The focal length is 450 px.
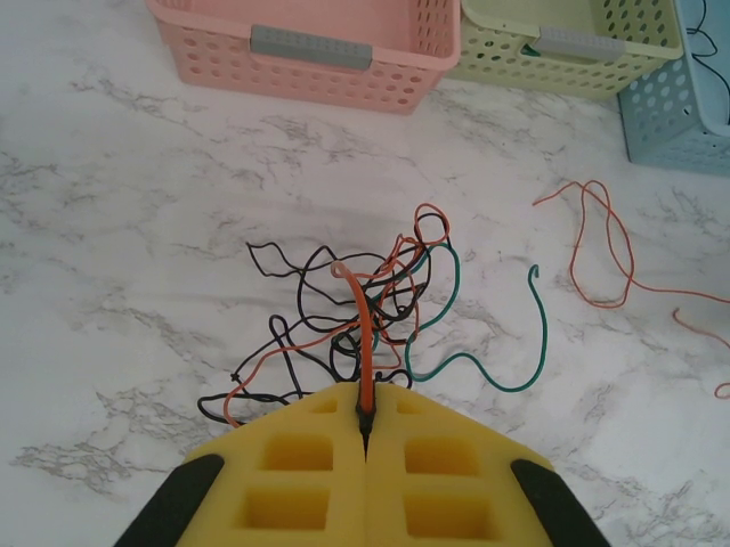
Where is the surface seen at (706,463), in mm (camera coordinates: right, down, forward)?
(294, 163, 377)

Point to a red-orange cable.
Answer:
(366, 329)

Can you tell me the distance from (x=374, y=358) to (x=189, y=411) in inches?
5.23

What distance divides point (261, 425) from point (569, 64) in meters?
0.42

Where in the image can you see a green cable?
(544, 335)

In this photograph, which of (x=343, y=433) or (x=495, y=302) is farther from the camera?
(x=495, y=302)

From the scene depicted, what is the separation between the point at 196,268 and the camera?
0.32m

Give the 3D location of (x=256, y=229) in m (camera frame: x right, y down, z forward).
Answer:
(-0.080, -0.032, 0.335)

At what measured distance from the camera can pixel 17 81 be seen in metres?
0.32

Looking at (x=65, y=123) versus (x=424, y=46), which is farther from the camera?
(x=424, y=46)

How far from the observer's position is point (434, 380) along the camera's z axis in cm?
33.9

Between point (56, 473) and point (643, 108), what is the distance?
554mm

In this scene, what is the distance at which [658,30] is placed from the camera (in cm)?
39.9

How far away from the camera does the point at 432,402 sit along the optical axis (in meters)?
0.08

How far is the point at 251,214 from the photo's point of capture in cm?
33.7

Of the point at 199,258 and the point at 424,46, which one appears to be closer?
the point at 199,258

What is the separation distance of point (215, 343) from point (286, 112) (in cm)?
19.4

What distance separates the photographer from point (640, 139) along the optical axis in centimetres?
42.3

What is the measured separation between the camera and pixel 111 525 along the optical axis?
26.9 centimetres
